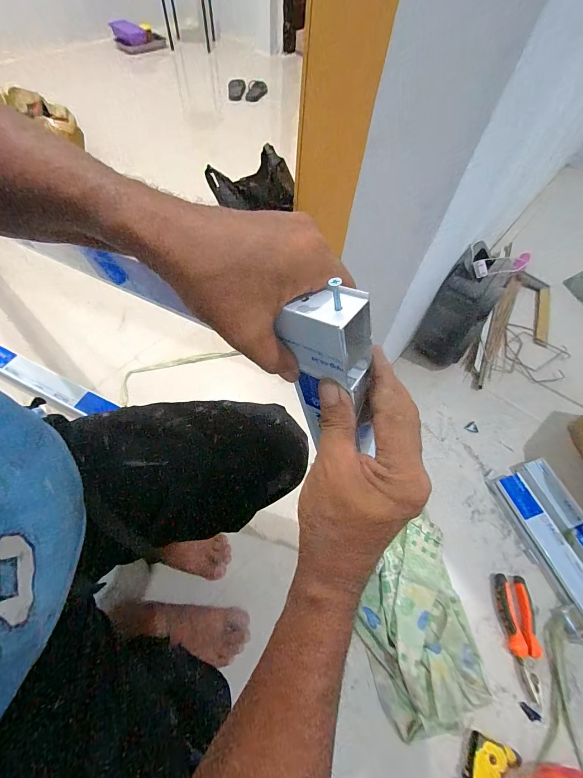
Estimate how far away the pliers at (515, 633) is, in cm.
63.2
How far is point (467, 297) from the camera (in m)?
0.791
